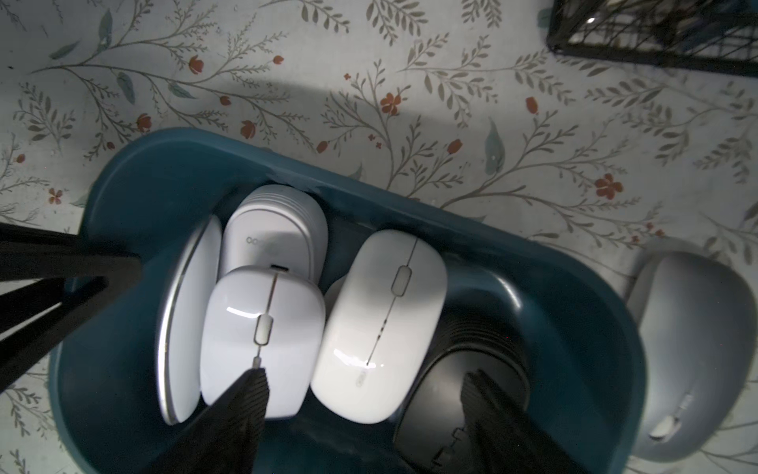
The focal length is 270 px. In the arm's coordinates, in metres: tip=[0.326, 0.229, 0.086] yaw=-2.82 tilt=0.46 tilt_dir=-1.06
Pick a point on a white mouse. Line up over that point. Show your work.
White mouse: pixel (388, 305)
Spot straight below the gripper: (376, 341)
Error right in the picture ≈ 0.006 m
Error up in the picture ≈ 0.017 m
Picture right, in the arm's axes = (cos(yaw), sin(yaw)) = (cos(-2.82), sin(-2.82)) = (-0.949, -0.316)
Picture up, in the arm's axes = (-sin(yaw), cos(yaw)) = (0.316, -0.949)
Move = error right × picture right + error up × picture up = 0.006 × (-0.949, -0.316) + 0.017 × (0.316, -0.949) = (0.000, -0.018) m
New position = tip + move = (0.326, 0.229) + (0.000, -0.018) = (0.326, 0.211) m
Length of the move = √(0.000² + (-0.018)²) = 0.018 m
Already lined up (within 0.02 m)? 0.018 < 0.02, so yes
